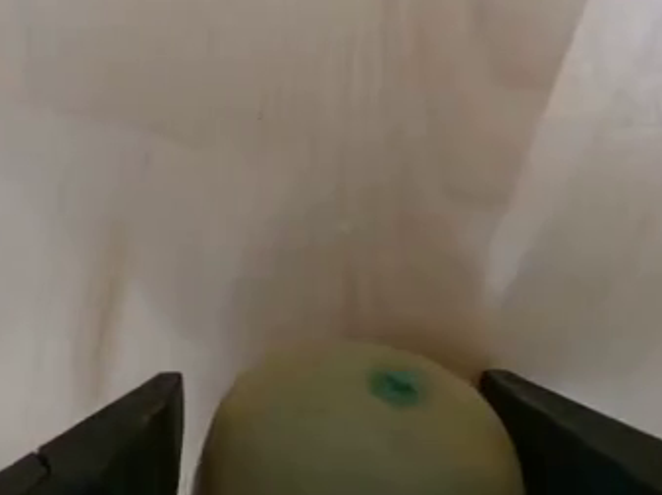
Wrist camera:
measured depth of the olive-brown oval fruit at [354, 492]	79mm
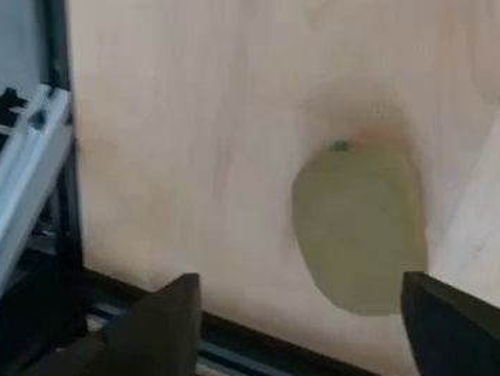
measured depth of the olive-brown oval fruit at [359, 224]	161mm
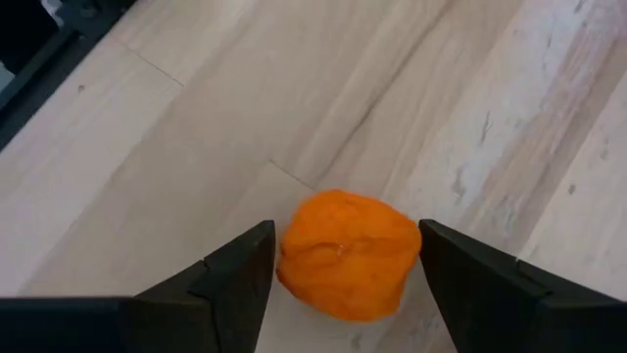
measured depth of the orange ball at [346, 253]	85mm
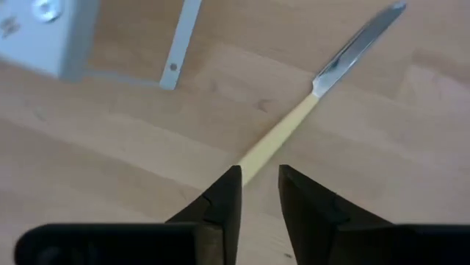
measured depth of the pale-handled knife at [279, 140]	230mm
